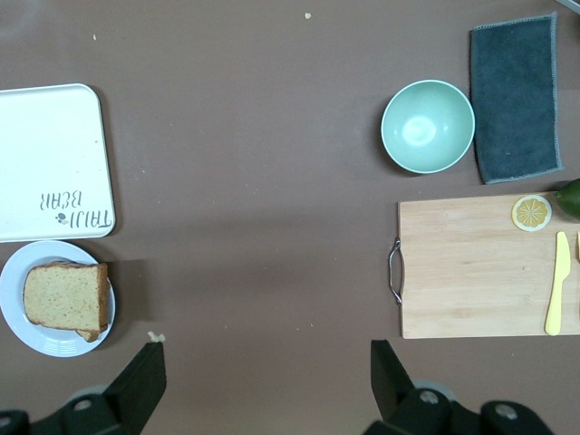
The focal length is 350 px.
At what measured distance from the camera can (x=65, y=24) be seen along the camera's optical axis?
585mm

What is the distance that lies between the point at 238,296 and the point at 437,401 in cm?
55.0

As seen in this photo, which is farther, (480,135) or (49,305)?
(49,305)

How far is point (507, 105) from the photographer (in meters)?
0.537

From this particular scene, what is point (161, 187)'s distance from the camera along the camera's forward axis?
0.611 meters

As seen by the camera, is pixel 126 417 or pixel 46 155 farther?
pixel 46 155

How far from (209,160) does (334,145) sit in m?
0.212

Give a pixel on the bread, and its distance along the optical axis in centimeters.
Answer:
(65, 296), 59.4 centimeters

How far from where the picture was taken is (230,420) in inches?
26.14

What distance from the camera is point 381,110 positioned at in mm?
559

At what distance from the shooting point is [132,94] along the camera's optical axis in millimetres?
592

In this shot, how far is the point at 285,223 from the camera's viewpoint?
600 millimetres

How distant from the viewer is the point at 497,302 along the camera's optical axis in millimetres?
576

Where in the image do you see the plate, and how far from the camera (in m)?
[14, 304], 0.641 m

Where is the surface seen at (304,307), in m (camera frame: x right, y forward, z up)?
(0.023, 0.618, -0.156)

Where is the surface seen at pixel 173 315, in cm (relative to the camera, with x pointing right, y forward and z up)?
(-21.8, 64.4, -17.9)

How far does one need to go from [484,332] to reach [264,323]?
1.234 feet

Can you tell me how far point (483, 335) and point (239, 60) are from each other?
0.611 metres

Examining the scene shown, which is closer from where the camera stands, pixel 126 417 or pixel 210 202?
pixel 126 417
